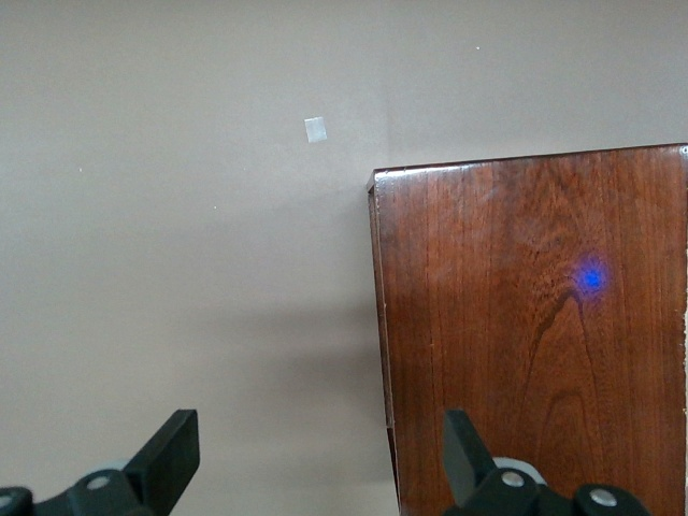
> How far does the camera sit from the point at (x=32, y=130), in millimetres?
roughly 539 millimetres
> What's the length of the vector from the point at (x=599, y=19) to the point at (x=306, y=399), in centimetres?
roughly 62.0 centimetres
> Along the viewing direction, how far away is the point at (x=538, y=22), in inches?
roughly 20.3 inches
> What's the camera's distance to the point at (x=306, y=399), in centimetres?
roughly 57.9 centimetres
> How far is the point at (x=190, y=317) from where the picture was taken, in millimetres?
roughly 568 millimetres
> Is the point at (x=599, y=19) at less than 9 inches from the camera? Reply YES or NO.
NO
